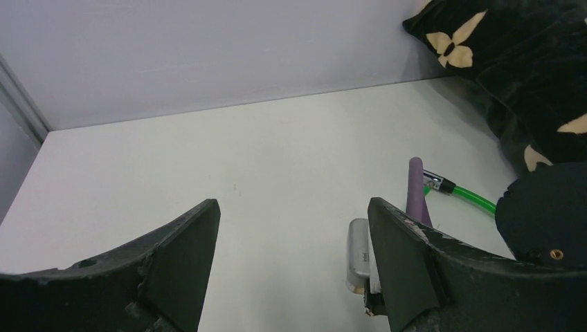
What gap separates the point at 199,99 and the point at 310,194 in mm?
348

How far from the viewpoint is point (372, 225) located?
0.140 m

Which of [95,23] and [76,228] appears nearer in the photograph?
[76,228]

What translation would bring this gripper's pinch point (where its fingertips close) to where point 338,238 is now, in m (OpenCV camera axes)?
(0.056, 0.079, 0.259)

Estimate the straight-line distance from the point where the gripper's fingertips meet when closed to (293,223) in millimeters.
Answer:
283

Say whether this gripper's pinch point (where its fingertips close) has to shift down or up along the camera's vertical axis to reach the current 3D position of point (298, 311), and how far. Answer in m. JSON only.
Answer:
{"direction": "down", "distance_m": 0.145}

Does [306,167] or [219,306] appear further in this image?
[306,167]

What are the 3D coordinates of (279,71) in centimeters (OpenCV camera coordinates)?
(-4.2, -21.0, 65.7)

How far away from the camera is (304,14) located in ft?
1.947

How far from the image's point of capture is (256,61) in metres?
0.627

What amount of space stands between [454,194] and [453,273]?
45.1 cm

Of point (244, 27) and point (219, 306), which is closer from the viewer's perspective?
point (219, 306)

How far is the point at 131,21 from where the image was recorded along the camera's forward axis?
0.514 meters

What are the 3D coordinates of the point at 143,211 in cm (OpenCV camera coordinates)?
(-22.7, 6.5, 43.6)

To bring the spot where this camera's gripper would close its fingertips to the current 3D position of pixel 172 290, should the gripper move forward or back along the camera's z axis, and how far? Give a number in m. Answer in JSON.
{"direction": "back", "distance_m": 0.057}

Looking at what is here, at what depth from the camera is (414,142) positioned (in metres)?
0.563

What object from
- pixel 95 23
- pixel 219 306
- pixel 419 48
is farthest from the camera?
pixel 419 48

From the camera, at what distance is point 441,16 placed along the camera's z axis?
63.0 centimetres

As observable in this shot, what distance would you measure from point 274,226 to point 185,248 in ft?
1.058

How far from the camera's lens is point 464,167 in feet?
1.686

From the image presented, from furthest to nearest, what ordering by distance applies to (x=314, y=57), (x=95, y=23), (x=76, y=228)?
(x=314, y=57)
(x=95, y=23)
(x=76, y=228)

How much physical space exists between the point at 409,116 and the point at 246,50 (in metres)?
0.363

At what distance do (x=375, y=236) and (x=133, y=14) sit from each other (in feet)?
1.870

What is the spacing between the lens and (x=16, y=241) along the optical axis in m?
0.396

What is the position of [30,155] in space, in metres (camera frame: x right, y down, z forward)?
(-0.499, -0.021, 0.552)

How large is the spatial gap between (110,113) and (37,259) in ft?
1.080

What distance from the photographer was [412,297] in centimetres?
9.4
